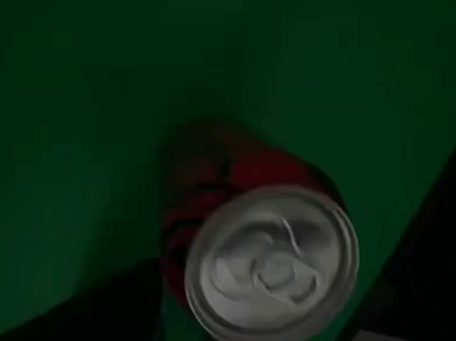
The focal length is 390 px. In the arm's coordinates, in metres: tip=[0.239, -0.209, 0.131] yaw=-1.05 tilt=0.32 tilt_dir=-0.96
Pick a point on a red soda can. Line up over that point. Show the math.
Red soda can: pixel (261, 259)
Where the gripper would land: (273, 267)
Gap right in the picture ≈ -0.004 m
Gap up in the picture ≈ 0.002 m
Picture right, in the arm's axes = (cos(yaw), sin(yaw)) = (cos(-1.05), sin(-1.05)) = (0.498, -0.867)
Picture up, in the arm's axes = (-sin(yaw), cos(yaw)) = (0.867, 0.498)
Move = gap right × picture right + gap up × picture up = -0.004 × (0.498, -0.867) + 0.002 × (0.867, 0.498) = (0.000, 0.004) m
Target = tip + move = (0.239, -0.209) + (0.000, 0.004) = (0.239, -0.205) m
Distance to move = √(0.000² + 0.004²) = 0.004 m
Lined up already (within 0.02 m)? 0.004 < 0.02, so yes
